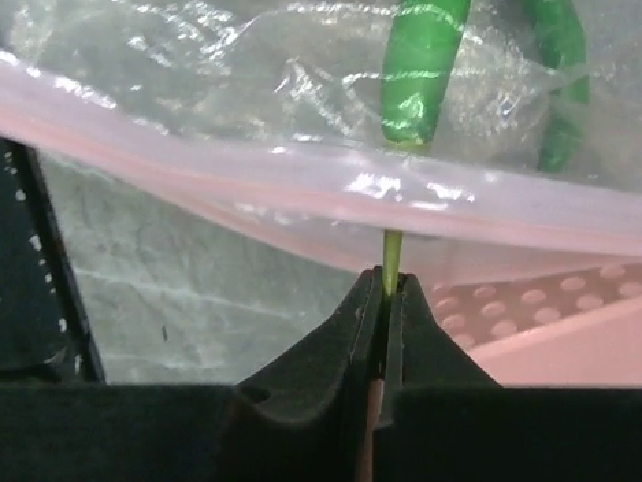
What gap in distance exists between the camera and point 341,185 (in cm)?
11.7

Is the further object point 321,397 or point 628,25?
point 628,25

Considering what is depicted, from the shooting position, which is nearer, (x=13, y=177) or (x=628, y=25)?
(x=628, y=25)

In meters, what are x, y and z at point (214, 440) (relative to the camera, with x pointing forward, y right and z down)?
(0.034, -0.006, 0.011)

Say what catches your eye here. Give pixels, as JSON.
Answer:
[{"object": "green pod", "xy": [431, 19]}]

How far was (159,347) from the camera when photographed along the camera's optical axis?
28.1 centimetres

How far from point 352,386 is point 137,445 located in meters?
0.050

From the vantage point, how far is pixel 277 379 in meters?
0.083

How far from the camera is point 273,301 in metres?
0.271

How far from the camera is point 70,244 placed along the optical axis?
26.5cm

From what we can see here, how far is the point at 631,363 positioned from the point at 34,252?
273mm

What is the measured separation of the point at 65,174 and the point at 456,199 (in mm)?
188

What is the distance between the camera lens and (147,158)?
11.7 cm

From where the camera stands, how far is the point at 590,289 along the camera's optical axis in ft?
0.601

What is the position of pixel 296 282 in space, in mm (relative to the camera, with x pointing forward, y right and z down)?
(267, -10, 18)

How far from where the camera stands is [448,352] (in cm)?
9.1

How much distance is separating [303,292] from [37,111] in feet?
0.538

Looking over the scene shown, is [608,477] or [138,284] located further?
[138,284]
